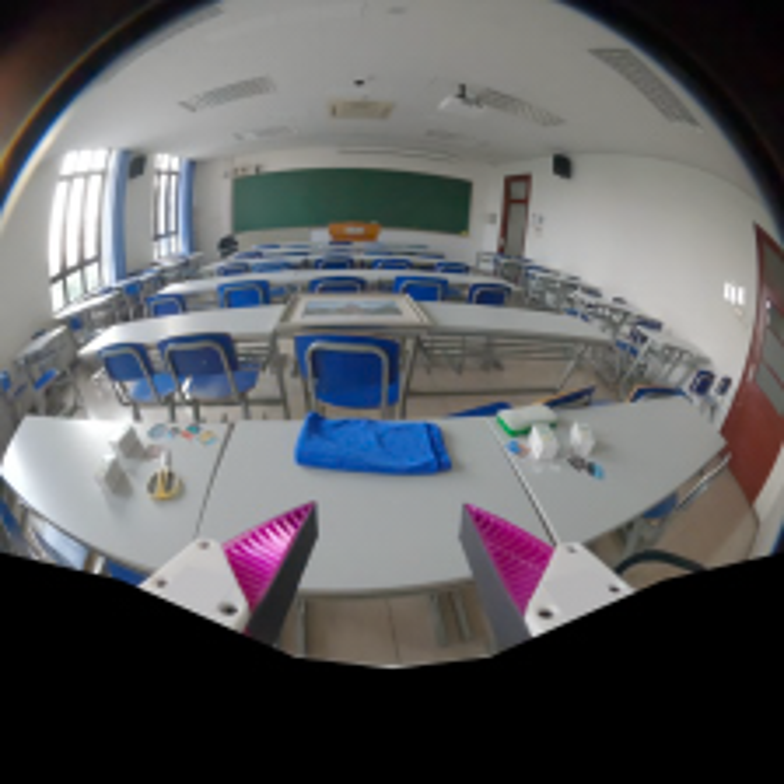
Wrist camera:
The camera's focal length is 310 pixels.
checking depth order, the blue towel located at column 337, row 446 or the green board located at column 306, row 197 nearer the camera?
the blue towel
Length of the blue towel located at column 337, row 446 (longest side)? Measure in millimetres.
about 296 millimetres
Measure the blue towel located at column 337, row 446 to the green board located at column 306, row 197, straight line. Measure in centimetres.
about 681.1 centimetres
